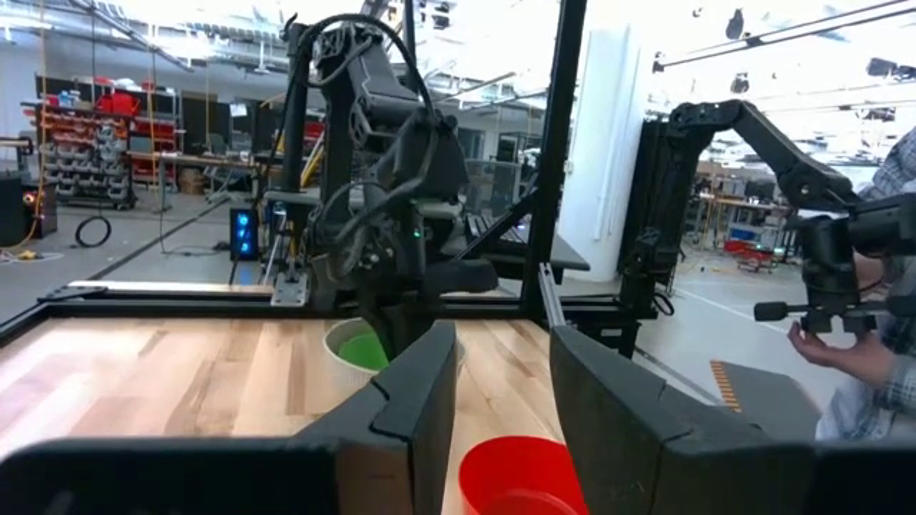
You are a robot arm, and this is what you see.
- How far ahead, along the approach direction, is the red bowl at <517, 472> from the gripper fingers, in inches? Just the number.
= 8.0
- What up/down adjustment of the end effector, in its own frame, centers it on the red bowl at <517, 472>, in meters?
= down 0.240
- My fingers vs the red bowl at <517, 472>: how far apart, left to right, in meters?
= right 0.035
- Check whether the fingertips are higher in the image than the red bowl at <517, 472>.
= yes
